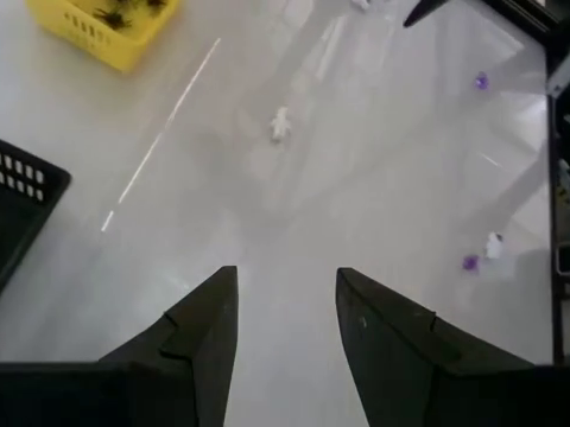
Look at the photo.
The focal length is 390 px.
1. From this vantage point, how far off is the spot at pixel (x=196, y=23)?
Around 15.3 in.
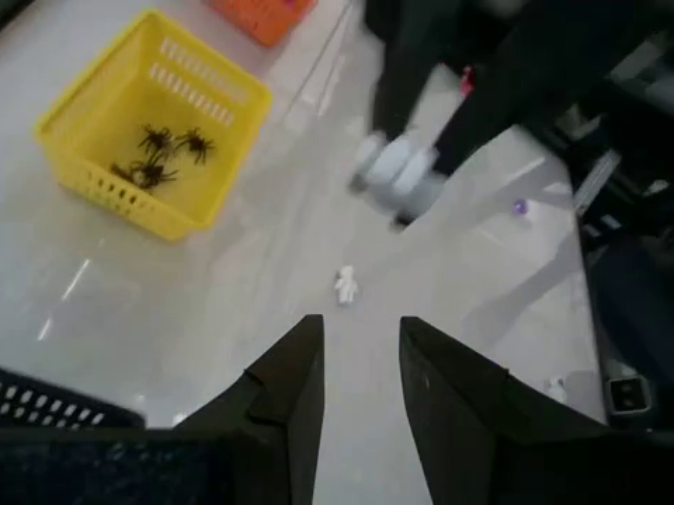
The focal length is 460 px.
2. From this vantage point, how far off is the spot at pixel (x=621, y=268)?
Around 61.0 in.
